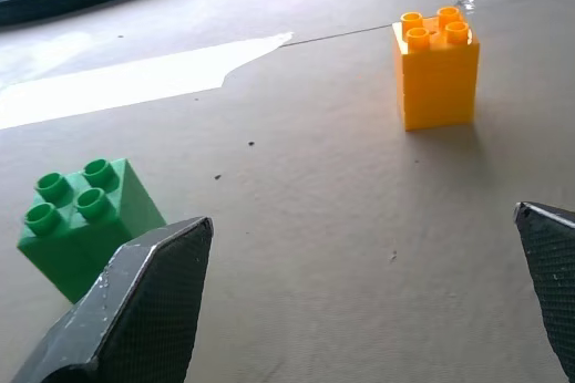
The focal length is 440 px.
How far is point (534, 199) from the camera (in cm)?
16.9
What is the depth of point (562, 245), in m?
0.084
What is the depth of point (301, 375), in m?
0.135
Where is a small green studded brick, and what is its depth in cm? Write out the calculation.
Pixel: (85, 213)
Edge pixels: (33, 262), (134, 173)
Size in pixels = sqrt((134 - 33)**2 + (262 - 173)**2) = 135 px
Physical size ~ 4.8 cm
Depth = focal length * physical size / size in pixels = 440 * 4.8 / 135 = 15.6 cm
